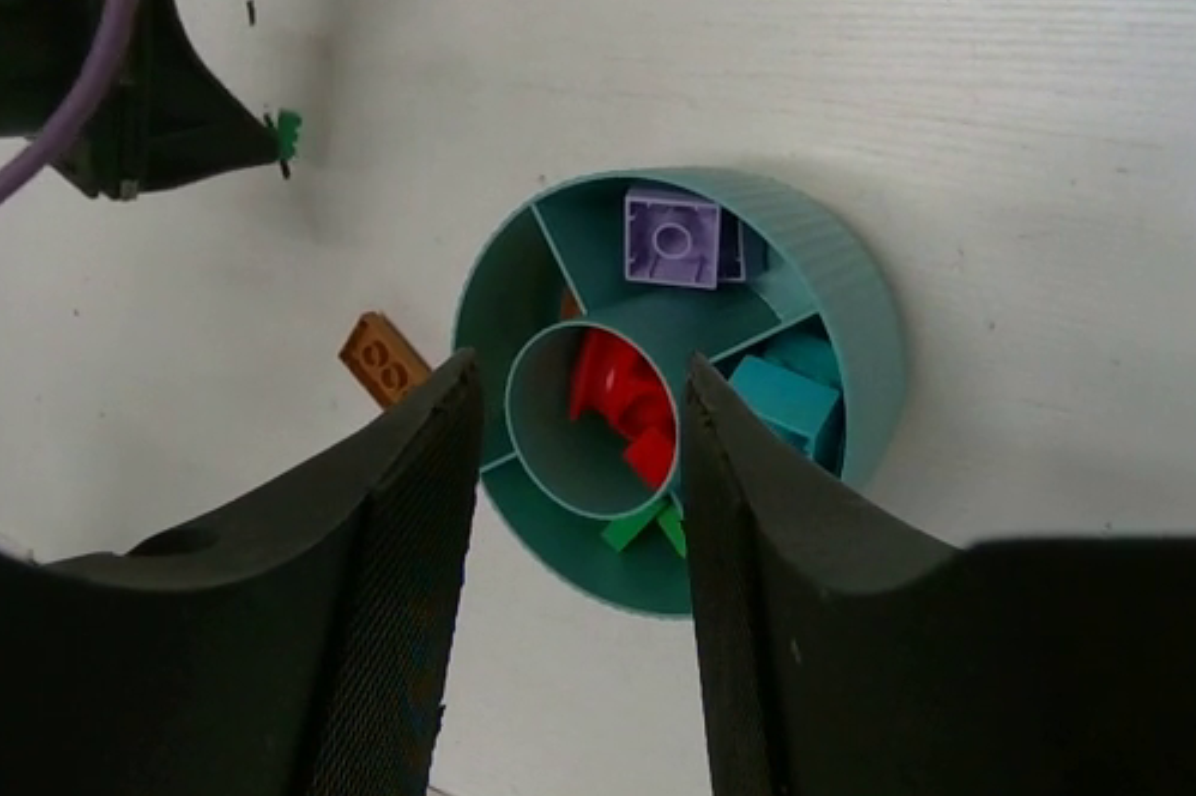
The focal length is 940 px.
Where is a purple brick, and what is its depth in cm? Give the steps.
Pixel: (669, 226)
Edge pixels: (625, 234), (721, 242)
Size in the image = √((721 - 625)² + (242 - 234)²) = 96 px
True size ≈ 3.3 cm
Distance = focal length · true size / size in the image = 940 · 3.3 / 96 = 32.3 cm
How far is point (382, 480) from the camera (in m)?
0.092
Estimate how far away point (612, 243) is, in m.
0.336
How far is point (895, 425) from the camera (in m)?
0.329
